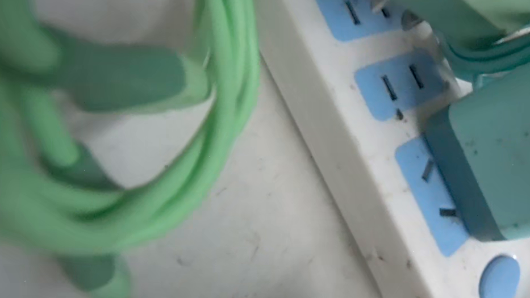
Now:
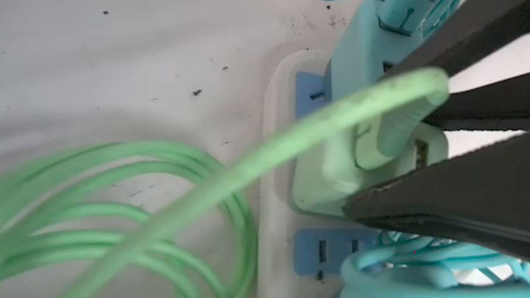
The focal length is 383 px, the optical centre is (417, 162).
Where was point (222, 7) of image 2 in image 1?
out of view
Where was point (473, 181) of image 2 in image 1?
moved
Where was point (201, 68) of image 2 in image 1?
out of view
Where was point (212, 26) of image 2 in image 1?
out of view
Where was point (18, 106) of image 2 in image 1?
out of view
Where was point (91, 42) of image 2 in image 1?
out of view
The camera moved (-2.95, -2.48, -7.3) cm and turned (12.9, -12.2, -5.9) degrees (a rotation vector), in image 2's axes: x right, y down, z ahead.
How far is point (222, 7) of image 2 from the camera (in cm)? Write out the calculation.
In image 1: out of view, so can't triangulate
Depth by eye ≈ 19.4 cm
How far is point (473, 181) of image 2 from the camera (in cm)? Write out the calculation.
In image 1: it moved, so can't triangulate
Depth by eye ≈ 8.0 cm
